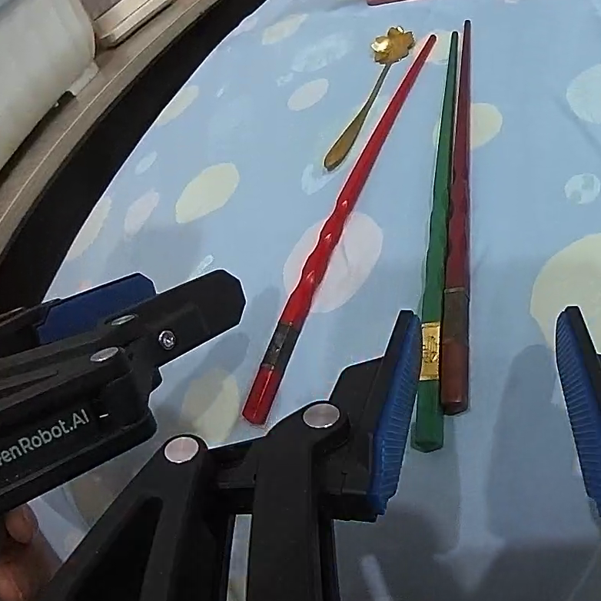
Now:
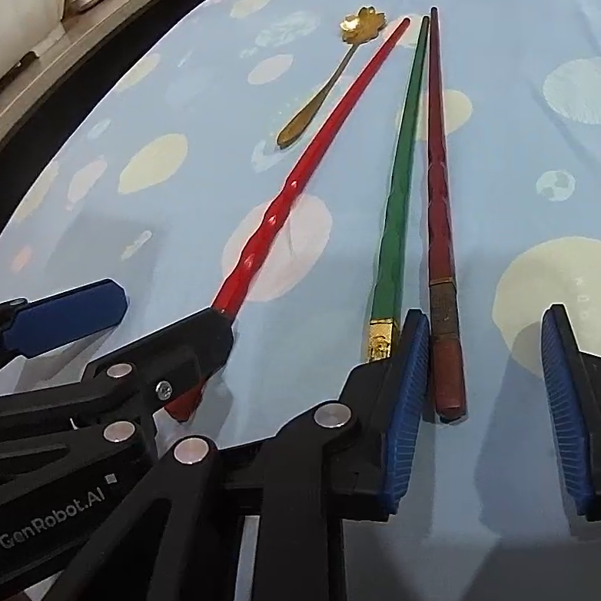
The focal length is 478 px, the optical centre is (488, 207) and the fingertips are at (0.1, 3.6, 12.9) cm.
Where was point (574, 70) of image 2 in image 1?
[595, 74]
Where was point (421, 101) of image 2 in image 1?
[454, 117]
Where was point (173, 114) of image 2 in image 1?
[219, 145]
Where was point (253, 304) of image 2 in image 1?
[317, 316]
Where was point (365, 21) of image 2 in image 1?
[395, 41]
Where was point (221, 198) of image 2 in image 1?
[276, 221]
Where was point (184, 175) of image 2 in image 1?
[237, 202]
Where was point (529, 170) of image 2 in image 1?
[558, 175]
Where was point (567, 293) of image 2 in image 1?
[596, 289]
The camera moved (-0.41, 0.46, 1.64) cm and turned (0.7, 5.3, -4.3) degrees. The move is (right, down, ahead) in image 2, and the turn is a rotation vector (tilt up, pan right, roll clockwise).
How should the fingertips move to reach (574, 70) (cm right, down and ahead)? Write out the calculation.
In image 1: (595, 74)
Lens distortion: small
With the camera's turn undone = (595, 74) rotated by (-0.7, -5.3, 4.3) degrees = (558, 89)
Parallax in y = 89 − 70 = 19 px
Pixels from centre = 89 − 207 = -118 px
Depth = (focal length × move down − pixels from centre × move ahead) / parallax = (478 × 0.46 − (-118) × 1.64) / 19 = (219.88 − (-193.52)) / 19 = 413.4 / 19 = 21.8 cm
Right of the camera ≈ 4.1 cm
Down from the camera ≈ -6.5 cm
Offset = (right, down, depth) − fingertips = (4.1, -6.5, 21.8) − (0.1, 3.6, 12.9) = (4.0, -10.1, 8.9) cm
Between the fingers? no
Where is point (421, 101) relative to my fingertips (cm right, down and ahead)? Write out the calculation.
In image 1: (454, 117)
Lens distortion: small
With the camera's turn undone = (454, 117) rotated by (-0.7, -5.3, 4.3) degrees = (416, 118)
Parallax in y = 118 − 101 = 17 px
Pixels from centre = 118 − 207 = -89 px
Depth = (focal length × move down − pixels from centre × move ahead) / parallax = (478 × 0.46 − (-89) × 1.64) / 17 = (219.88 − (-145.96)) / 17 = 365.84 / 17 = 21.5 cm
Right of the camera = (x − centre x) × depth / focal length = (421 − 488) × 21.5 / 478 = -3.0 cm
Down from the camera = (y − centre y) × depth / focal length = (101 − 207) × 21.5 / 478 = -4.8 cm
Offset = (right, down, depth) − fingertips = (-3.0, -4.8, 21.5) − (0.1, 3.6, 12.9) = (-3.1, -8.4, 8.6) cm
Between the fingers? no
